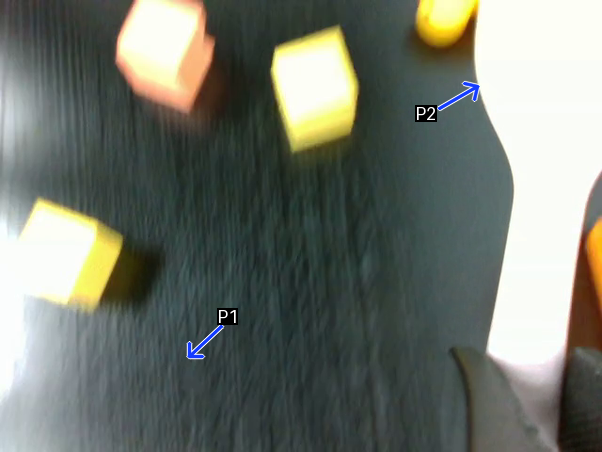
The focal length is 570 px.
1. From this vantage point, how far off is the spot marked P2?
approximately 336 mm
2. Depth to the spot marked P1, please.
approximately 313 mm
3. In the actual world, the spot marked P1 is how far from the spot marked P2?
approximately 226 mm
